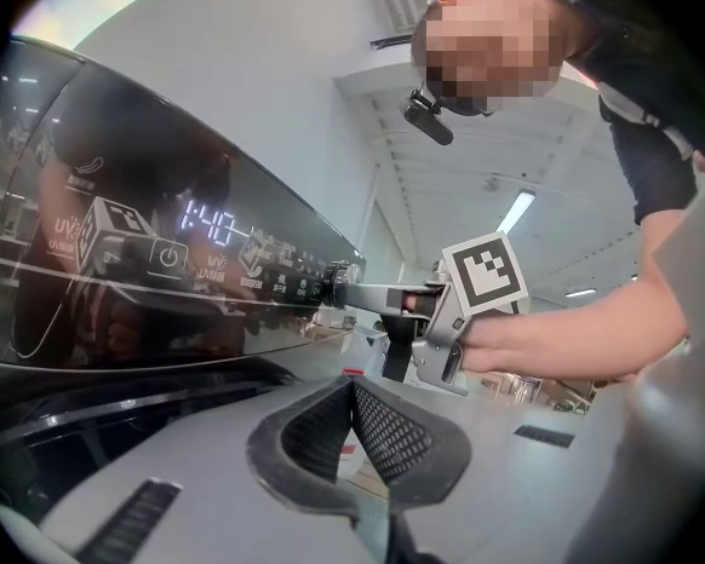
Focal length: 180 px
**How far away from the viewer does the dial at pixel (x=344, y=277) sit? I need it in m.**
About 0.23m

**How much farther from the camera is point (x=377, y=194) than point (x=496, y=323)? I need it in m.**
About 2.42m

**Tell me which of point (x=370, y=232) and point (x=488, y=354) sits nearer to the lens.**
Point (x=488, y=354)

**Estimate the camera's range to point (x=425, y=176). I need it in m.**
About 2.30m

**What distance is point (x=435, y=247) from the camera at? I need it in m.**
About 4.70m

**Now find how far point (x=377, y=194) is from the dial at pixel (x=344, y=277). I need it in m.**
About 2.69m

